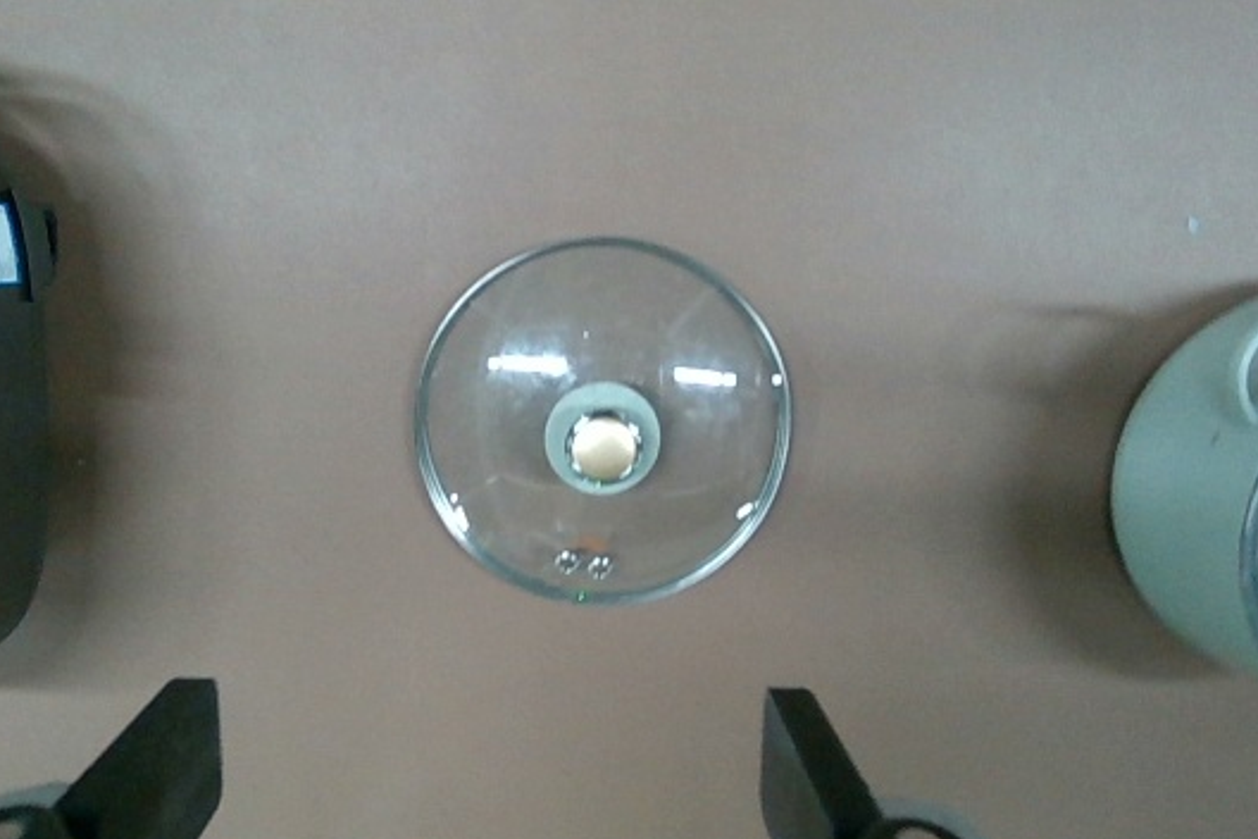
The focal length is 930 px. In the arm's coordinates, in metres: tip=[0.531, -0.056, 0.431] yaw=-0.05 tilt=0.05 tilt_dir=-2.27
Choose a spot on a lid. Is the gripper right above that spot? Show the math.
Lid: at (603, 401)
Going straight down, the gripper lands at: (553, 408)
Offset right in the image ≈ 0.031 m
Offset up in the image ≈ 0.005 m
Image right, in the arm's axes = (cos(yaw), sin(yaw)) = (cos(-0.05), sin(-0.05)) = (0.999, -0.050)
Image up, in the arm's axes = (-sin(yaw), cos(yaw)) = (0.050, 0.999)
Move = offset right × image right + offset up × image up = 0.031 × (0.999, -0.050) + 0.005 × (0.050, 0.999) = (0.031, 0.003) m
New position = tip + move = (0.531, -0.056) + (0.031, 0.003) = (0.562, -0.053) m
Length of the move = √(0.031² + 0.003²) = 0.031 m
Lined up (within 0.02 m)? 0.031 ≥ 0.02, so no
